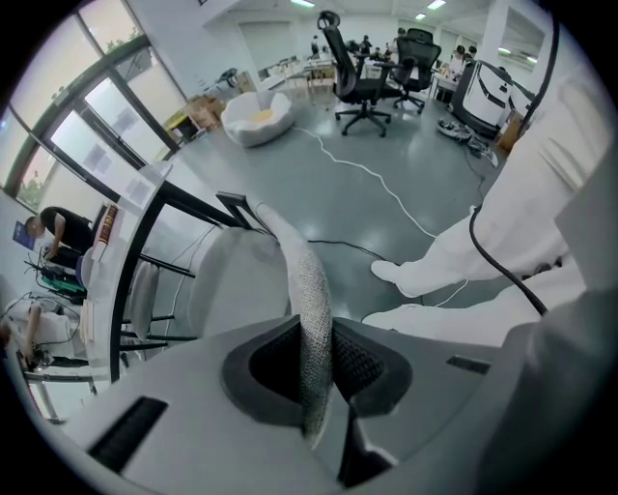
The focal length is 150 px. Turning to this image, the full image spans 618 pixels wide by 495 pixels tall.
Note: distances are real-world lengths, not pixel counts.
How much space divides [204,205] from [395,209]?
103.6 centimetres

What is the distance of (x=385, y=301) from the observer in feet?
2.348

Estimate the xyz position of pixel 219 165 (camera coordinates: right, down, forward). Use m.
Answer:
(-1.136, -0.973, 1.493)

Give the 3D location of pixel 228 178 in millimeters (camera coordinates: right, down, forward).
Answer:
(-883, -702, 1342)

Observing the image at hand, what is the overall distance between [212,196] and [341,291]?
58.74 inches

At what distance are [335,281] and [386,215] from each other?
0.543 meters

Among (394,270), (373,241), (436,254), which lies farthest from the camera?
(373,241)

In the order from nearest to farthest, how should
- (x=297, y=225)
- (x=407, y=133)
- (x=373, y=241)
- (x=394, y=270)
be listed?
1. (x=394, y=270)
2. (x=373, y=241)
3. (x=297, y=225)
4. (x=407, y=133)

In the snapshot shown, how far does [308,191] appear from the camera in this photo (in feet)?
3.482

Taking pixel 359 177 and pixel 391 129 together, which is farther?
pixel 391 129

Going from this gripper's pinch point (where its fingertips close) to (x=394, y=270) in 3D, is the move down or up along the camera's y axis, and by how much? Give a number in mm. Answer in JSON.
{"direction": "down", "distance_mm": 80}

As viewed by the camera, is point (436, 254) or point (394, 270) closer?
point (436, 254)

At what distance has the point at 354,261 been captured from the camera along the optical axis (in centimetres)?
82.4

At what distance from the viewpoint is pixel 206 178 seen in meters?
1.465

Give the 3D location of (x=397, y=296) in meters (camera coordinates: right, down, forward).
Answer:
(0.468, 0.284, 0.710)

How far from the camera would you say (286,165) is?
4.004ft

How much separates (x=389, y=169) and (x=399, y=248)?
66.5 cm

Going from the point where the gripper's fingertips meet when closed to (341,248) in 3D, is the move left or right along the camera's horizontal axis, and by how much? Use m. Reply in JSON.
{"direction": "right", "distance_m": 0.169}

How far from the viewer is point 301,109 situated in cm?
165.8

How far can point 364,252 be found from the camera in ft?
2.720

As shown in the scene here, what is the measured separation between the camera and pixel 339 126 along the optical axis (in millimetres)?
1330

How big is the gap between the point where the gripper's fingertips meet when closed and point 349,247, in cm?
77.8

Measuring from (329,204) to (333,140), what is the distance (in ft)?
2.580

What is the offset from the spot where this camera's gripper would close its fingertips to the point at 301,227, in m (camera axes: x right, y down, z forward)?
(-0.076, -0.167, 0.855)

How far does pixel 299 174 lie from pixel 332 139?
0.553m

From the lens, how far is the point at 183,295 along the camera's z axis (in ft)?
3.109

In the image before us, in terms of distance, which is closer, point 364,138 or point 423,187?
point 423,187
